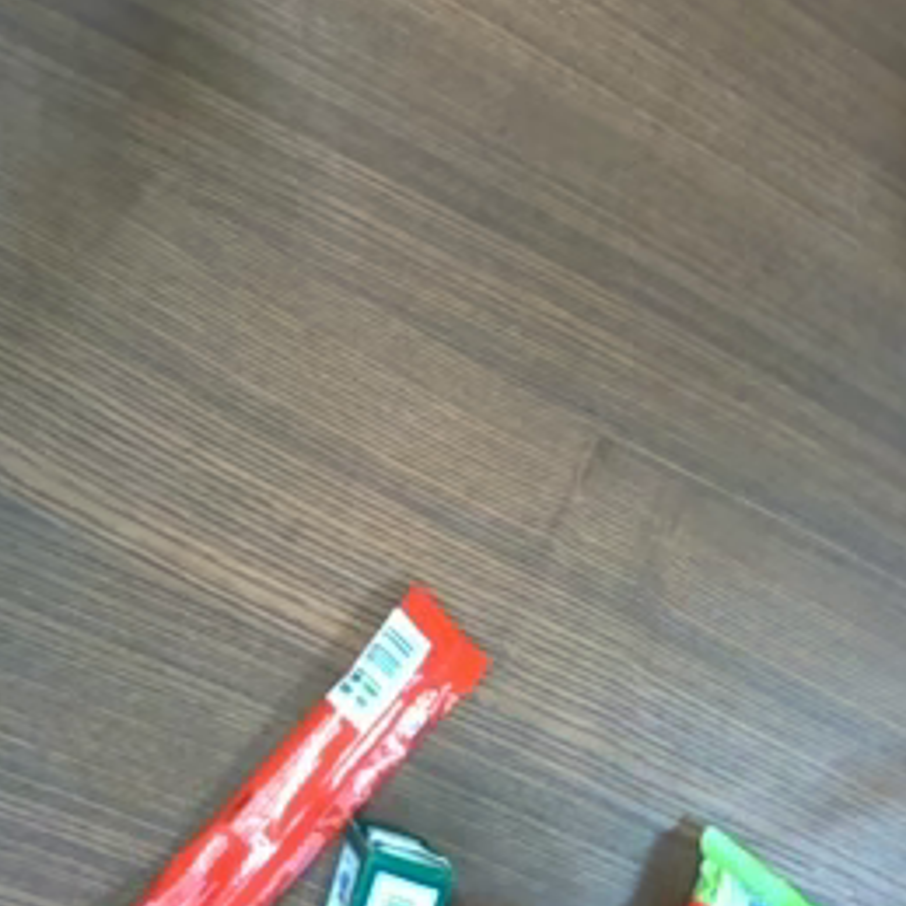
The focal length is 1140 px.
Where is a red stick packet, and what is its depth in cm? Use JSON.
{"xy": [421, 662], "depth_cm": 33.3}
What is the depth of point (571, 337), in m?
0.373
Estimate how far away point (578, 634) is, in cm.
35.8
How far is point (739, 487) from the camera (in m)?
0.385
